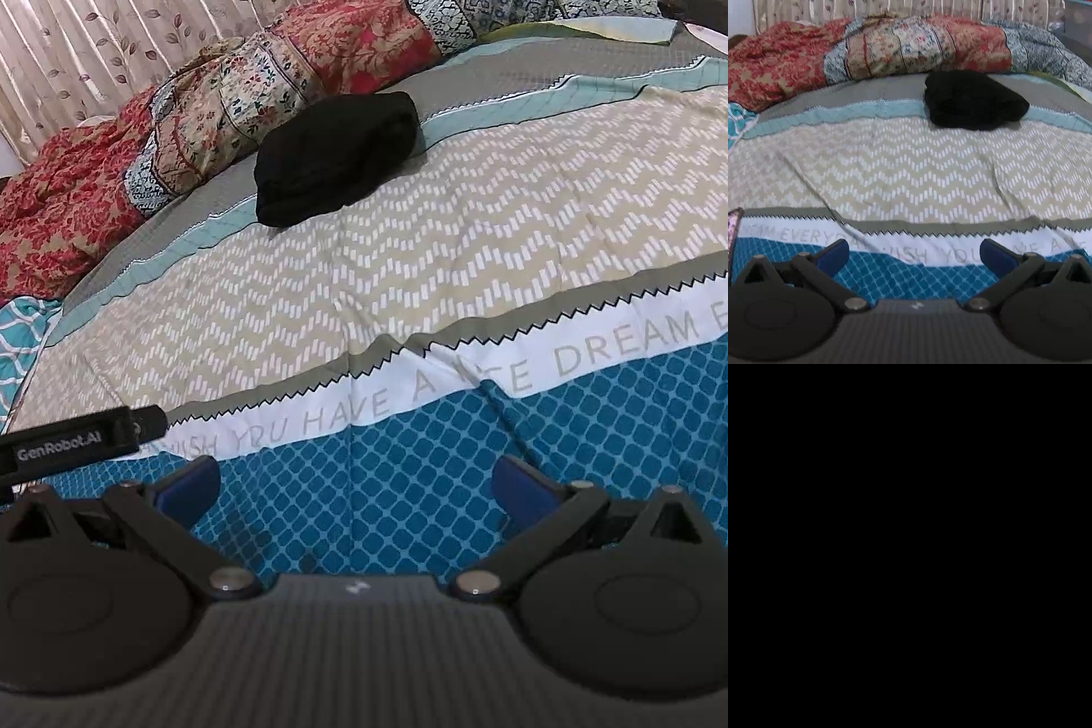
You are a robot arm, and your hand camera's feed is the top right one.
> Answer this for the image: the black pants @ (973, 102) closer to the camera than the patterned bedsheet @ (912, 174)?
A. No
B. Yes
A
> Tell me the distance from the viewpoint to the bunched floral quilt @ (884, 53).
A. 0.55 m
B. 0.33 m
A
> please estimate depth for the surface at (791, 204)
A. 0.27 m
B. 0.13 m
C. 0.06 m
A
